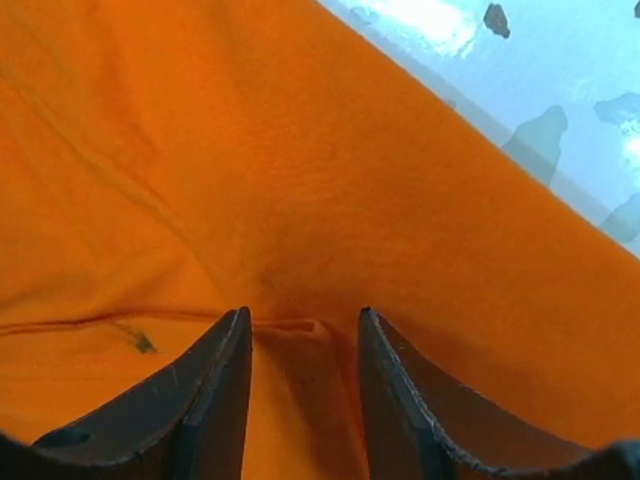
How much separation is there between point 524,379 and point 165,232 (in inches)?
4.06

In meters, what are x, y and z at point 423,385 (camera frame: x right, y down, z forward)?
(0.016, 0.023, 0.095)

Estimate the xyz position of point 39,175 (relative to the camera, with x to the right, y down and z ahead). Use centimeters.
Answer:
(-8.7, -2.0, 19.0)

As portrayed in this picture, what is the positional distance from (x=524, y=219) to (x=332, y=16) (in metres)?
0.07

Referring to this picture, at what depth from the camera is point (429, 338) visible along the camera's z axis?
0.494 ft

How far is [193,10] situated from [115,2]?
2.2 centimetres

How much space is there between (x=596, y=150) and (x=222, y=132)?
0.09 metres

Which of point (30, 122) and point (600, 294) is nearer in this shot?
point (600, 294)

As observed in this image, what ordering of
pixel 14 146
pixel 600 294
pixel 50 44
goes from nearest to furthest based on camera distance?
1. pixel 600 294
2. pixel 50 44
3. pixel 14 146

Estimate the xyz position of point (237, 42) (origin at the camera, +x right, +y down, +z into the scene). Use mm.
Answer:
(-20, -48, 151)

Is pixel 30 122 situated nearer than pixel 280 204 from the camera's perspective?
No

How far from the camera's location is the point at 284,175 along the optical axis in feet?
0.49

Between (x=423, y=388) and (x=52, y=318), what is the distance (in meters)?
0.13

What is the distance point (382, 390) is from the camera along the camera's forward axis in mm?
101

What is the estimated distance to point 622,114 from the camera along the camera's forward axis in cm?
14.4

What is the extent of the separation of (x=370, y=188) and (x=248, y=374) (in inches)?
2.03

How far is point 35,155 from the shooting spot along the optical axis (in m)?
0.19

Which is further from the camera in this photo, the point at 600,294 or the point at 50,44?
the point at 50,44

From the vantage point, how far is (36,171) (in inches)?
7.46

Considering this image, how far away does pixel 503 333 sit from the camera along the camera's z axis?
0.481 ft

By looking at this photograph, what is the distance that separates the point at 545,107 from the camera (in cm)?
15.0

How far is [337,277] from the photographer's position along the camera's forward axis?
0.15 metres

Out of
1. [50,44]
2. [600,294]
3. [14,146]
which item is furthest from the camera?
[14,146]
